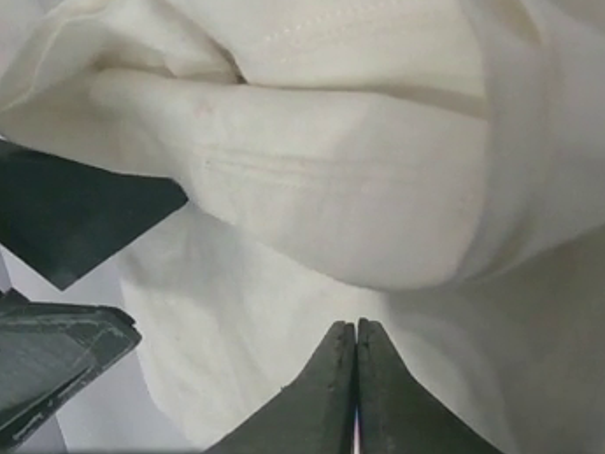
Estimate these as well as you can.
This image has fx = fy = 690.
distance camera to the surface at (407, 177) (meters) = 0.13
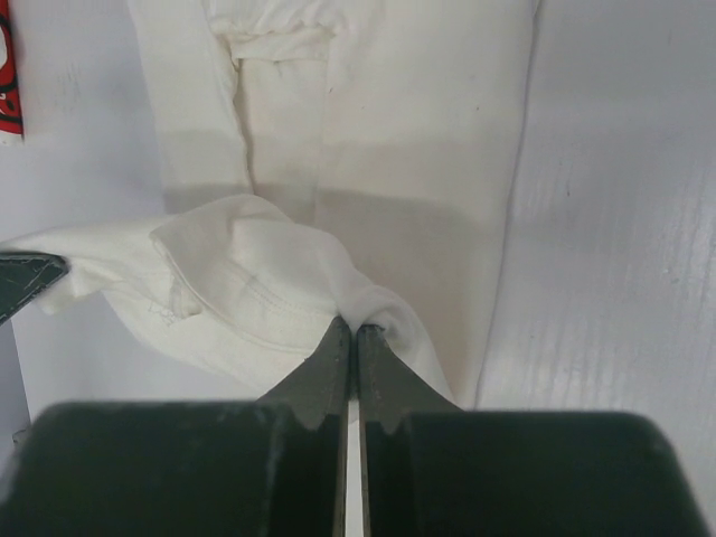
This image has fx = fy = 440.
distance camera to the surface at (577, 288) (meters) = 0.19
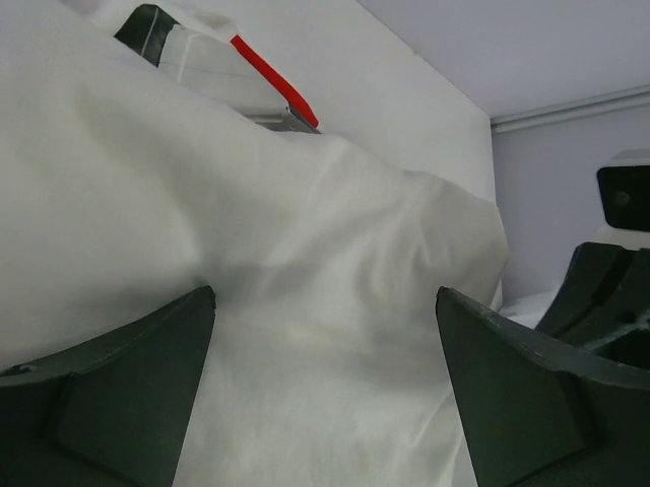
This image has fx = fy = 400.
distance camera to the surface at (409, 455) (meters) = 0.22
